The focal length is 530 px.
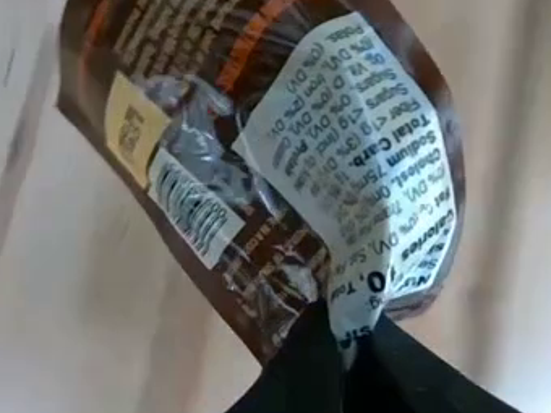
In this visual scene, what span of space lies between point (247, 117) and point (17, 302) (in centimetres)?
19.9

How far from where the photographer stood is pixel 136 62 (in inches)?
4.77

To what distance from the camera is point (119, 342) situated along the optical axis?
268 millimetres

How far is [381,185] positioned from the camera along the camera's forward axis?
0.092 m

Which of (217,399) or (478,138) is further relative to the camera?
(478,138)

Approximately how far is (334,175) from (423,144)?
0.057ft

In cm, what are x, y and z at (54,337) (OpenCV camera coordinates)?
(-10.9, 6.5, 25.8)

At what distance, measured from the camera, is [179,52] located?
0.115 metres

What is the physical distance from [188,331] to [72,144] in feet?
0.371

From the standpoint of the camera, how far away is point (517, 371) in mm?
358

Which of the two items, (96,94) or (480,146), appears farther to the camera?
(480,146)

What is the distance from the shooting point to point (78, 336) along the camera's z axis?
262mm

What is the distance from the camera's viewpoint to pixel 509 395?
353mm

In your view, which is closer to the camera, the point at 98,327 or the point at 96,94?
the point at 96,94

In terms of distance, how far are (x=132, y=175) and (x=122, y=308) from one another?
0.161 m

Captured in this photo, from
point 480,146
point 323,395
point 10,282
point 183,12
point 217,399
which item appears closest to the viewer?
point 323,395

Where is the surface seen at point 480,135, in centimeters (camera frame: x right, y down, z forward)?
(14.3, -4.9, 36.2)

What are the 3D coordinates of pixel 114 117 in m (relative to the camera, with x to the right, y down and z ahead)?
(-0.038, -0.021, 0.128)

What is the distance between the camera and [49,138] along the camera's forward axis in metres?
0.266

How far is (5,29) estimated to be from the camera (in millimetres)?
264

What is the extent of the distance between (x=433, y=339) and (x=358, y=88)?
0.912ft

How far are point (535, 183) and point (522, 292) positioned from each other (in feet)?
0.262

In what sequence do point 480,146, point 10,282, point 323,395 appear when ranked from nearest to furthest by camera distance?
point 323,395, point 10,282, point 480,146
